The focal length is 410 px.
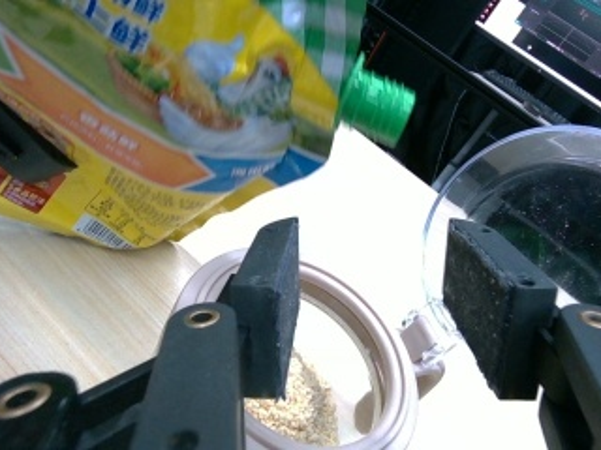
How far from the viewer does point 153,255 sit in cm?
25.0

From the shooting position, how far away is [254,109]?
136mm

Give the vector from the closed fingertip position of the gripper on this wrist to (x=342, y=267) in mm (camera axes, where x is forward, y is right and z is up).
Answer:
(217, 16, -28)

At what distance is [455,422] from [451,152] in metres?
1.78

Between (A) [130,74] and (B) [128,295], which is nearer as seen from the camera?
(A) [130,74]

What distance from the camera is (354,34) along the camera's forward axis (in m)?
0.11

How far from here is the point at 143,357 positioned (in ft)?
0.66

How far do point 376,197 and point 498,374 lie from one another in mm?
393

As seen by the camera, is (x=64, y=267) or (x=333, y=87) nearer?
(x=333, y=87)

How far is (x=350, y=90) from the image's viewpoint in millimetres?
119

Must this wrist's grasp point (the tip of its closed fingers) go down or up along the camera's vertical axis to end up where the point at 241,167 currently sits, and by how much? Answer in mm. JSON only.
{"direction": "up", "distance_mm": 29}

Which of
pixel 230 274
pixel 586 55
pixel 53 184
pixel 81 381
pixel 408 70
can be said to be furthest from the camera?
pixel 408 70

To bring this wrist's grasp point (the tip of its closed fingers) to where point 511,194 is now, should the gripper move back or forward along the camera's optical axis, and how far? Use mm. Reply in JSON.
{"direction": "forward", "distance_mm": 33}

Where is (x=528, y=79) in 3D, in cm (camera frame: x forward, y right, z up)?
(153.9, 90.7, 58.0)

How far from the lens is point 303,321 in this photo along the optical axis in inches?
10.37

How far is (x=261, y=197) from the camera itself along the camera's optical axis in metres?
0.35

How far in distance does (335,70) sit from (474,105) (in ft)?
6.04

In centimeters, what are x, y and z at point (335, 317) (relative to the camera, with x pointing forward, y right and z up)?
(15.6, 1.4, -3.6)

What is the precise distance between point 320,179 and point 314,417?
30.4cm

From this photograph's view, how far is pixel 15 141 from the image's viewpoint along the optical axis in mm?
180

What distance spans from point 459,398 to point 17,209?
0.29 m

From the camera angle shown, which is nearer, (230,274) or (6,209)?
(230,274)

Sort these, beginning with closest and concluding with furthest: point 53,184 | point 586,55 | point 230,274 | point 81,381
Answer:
point 230,274 → point 81,381 → point 53,184 → point 586,55

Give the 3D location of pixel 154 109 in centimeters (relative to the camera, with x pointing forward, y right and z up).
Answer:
(14.8, -5.0, 4.0)

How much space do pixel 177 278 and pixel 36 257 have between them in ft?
0.23

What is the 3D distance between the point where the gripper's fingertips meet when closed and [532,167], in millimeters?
73

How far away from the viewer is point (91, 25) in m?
0.13
